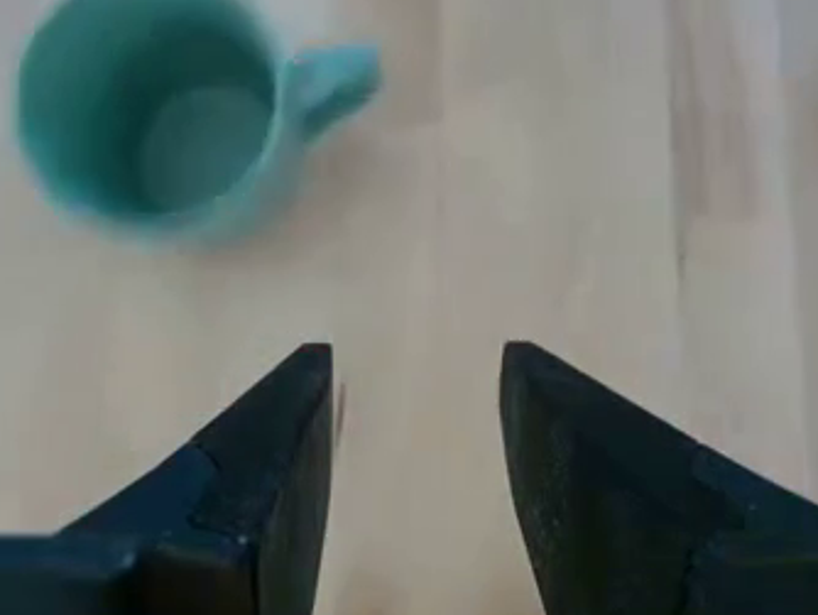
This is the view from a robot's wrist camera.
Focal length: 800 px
Q1. how far is the green mug off the gripper centerline, left or right?
A. left: 8.5 cm
B. right: 8.5 cm
A1. A

